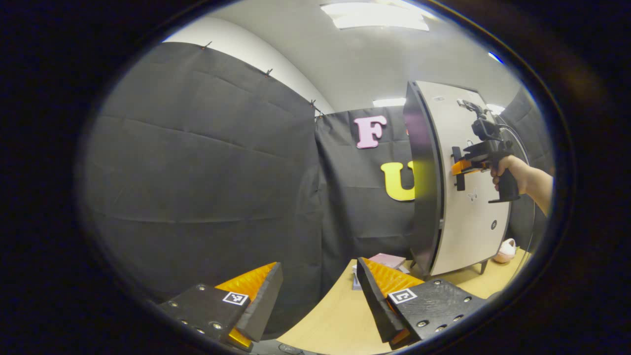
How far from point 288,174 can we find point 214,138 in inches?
21.56

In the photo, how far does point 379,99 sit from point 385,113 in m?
2.23

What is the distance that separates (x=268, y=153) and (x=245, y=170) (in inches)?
8.63

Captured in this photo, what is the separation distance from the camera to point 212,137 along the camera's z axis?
0.58 meters

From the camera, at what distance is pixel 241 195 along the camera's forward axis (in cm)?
69.3

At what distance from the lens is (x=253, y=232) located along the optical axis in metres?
0.70

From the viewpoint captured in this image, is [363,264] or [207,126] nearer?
[363,264]

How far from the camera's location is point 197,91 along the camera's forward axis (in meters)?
0.48

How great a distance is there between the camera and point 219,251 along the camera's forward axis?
1.699 ft

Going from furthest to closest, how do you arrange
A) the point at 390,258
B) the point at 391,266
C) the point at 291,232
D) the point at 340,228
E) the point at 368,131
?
the point at 368,131 → the point at 340,228 → the point at 291,232 → the point at 390,258 → the point at 391,266

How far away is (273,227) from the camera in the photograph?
0.83 m

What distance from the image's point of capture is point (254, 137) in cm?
81.2

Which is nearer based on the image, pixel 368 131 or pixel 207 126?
pixel 207 126

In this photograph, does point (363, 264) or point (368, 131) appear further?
point (368, 131)

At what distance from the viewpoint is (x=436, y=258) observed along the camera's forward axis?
0.36 m

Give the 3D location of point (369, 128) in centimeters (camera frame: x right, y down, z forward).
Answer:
(49.6, -52.4, 129.5)

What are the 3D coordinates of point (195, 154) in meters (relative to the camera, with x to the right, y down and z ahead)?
(-0.490, -0.117, 0.508)

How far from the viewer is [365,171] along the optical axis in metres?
1.18

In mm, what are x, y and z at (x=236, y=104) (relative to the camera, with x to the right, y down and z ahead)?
(-433, -476, 706)

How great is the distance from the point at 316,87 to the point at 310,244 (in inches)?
125.73

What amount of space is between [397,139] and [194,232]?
1.50 metres

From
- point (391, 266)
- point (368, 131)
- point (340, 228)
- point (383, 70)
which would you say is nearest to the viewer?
point (391, 266)

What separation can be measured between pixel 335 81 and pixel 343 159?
234.6 cm
